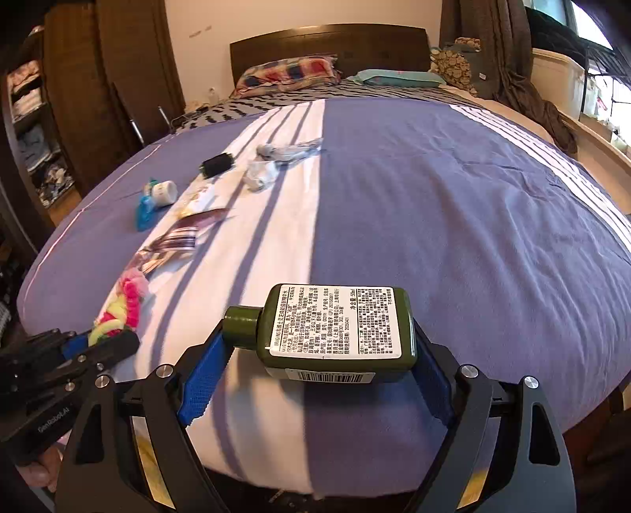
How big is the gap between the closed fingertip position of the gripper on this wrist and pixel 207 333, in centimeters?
6.8

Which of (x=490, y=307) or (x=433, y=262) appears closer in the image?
(x=490, y=307)

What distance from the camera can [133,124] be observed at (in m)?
1.018

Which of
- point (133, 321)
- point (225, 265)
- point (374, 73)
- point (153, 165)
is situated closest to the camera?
point (133, 321)

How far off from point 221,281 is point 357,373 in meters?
0.118

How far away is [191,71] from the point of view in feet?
4.524

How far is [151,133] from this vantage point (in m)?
1.225

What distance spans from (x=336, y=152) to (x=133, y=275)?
0.285 meters

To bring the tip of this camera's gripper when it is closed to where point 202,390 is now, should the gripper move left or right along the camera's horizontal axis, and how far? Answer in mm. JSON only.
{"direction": "left", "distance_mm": 43}

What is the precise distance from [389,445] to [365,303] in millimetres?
77

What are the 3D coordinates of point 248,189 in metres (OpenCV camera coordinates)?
(-0.078, -0.084, 0.272)

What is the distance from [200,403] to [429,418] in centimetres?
10.5

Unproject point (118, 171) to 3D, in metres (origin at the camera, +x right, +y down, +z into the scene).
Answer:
(-0.626, -0.282, 0.551)

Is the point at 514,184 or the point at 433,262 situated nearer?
the point at 433,262

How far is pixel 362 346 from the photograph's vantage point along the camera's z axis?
0.278ft

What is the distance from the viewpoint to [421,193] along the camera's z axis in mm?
207

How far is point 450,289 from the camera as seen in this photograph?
13.0cm

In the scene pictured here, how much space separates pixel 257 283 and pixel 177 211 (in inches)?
7.48

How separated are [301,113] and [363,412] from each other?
66.3 cm

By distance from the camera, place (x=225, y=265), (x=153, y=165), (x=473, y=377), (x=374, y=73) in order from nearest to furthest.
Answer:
(x=473, y=377)
(x=225, y=265)
(x=153, y=165)
(x=374, y=73)

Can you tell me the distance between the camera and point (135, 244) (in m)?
0.230

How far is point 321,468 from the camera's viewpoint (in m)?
0.091

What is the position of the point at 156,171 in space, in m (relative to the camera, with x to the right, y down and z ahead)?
(-0.354, -0.199, 0.435)

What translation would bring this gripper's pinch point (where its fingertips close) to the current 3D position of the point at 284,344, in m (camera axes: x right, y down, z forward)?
(-0.013, -0.005, -0.042)

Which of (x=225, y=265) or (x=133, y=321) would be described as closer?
(x=133, y=321)

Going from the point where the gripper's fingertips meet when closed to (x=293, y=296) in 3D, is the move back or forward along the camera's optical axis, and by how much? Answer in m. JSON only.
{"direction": "back", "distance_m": 0.026}

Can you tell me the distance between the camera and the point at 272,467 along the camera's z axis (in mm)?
94
